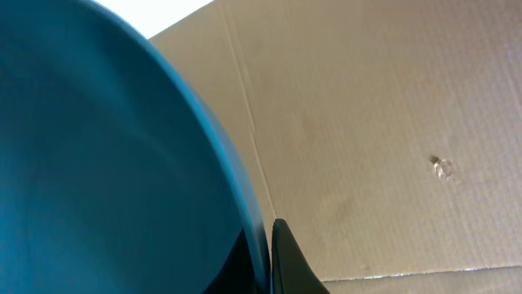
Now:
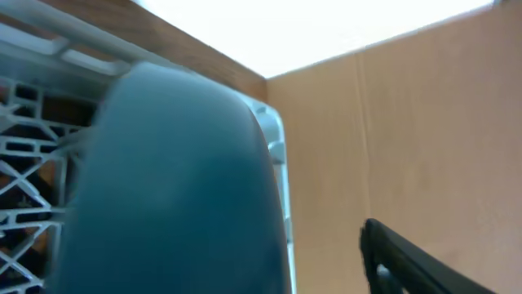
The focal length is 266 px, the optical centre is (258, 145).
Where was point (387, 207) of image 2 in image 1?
[278, 168]
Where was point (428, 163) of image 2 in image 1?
[310, 111]
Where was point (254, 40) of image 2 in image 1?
out of view
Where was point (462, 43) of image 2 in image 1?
out of view
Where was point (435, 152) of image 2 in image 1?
[315, 96]
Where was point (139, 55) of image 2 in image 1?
out of view
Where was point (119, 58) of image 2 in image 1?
out of view
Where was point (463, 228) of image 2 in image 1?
[352, 173]
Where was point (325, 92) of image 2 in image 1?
[196, 51]
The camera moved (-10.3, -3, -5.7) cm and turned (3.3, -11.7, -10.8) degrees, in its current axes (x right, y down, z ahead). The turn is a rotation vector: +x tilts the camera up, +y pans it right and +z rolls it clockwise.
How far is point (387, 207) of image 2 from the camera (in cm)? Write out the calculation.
In image 1: (278, 168)
Lens distortion: small
Without the rotation = (278, 168) rotated by (-3.3, 11.7, 10.8) degrees = (328, 193)
Parallax in x = 328 − 387 = -59 px
Pixels from centre = 328 − 258 = 70 px
Depth = (focal length × move right − pixels from centre × move ahead) / parallax = (266 × (-10.3) − 70 × (-5.7)) / (-59) = (-2739.8 − (-399)) / (-59) = -2340.8 / (-59) = 39.7 cm
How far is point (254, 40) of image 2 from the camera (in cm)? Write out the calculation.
In image 1: out of view, so can't triangulate
Estimated depth ≈ 39.1 cm
